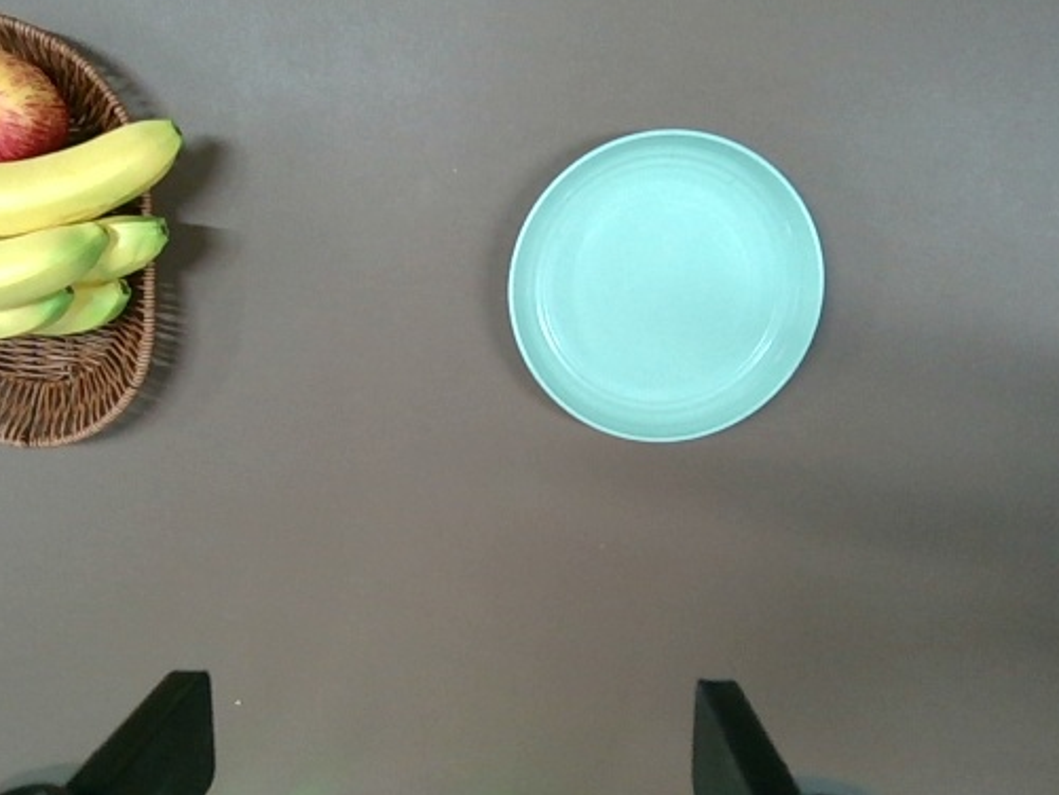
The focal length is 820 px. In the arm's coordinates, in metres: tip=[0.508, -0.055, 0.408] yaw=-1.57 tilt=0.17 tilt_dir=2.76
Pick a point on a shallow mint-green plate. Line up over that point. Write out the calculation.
Shallow mint-green plate: at (664, 278)
Going straight down, the gripper lands at: (526, 366)
Offset right in the image ~ 0.091 m
Offset up in the image ~ 0.055 m
Image right, in the arm's axes = (cos(yaw), sin(yaw)) = (cos(-1.57), sin(-1.57)) = (0.001, -1.000)
Image up, in the arm's axes = (-sin(yaw), cos(yaw)) = (1.000, 0.001)
Move = offset right * image right + offset up * image up = 0.091 * (0.001, -1.000) + 0.055 * (1.000, 0.001) = (0.055, -0.091) m
New position = tip + move = (0.508, -0.055) + (0.055, -0.091) = (0.563, -0.146) m
Length of the move = sqrt(0.055**2 + (-0.091)**2) = 0.106 m
Lined up already (within 0.02 m)? 0.106 >= 0.02, so no
